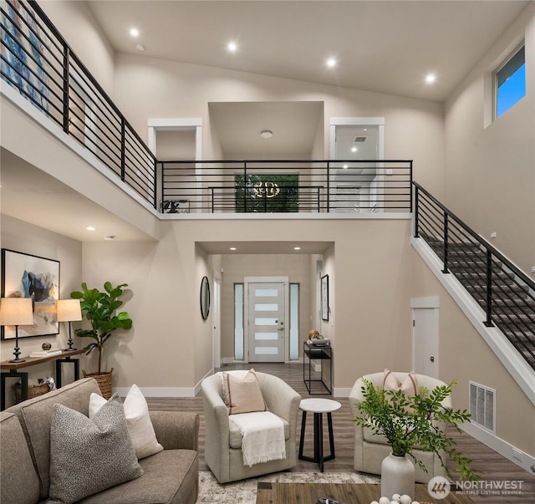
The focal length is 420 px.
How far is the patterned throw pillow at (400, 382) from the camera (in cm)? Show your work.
Edge pixels: (383, 381), (417, 384)
Physical span ≈ 31.0 cm
Apparent span = sqrt((417 - 383)^2 + (384 - 381)^2) = 34 px
Distance = focal length * physical span / apparent span = 420 * 31.0 / 34 = 382.9 cm
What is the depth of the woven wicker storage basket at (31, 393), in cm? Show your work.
Edge pixels: (14, 396), (47, 384)
Physical span ≈ 38.0 cm
Apparent span = sqrt((47 - 14)^2 + (396 - 384)^2) = 35 px
Distance = focal length * physical span / apparent span = 420 * 38.0 / 35 = 456.0 cm
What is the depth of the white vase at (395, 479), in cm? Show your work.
Edge pixels: (391, 453), (391, 499)
Physical span ≈ 22.3 cm
Apparent span = 499 - 453 = 46 px
Distance = focal length * physical span / apparent span = 420 * 22.3 / 46 = 203.6 cm
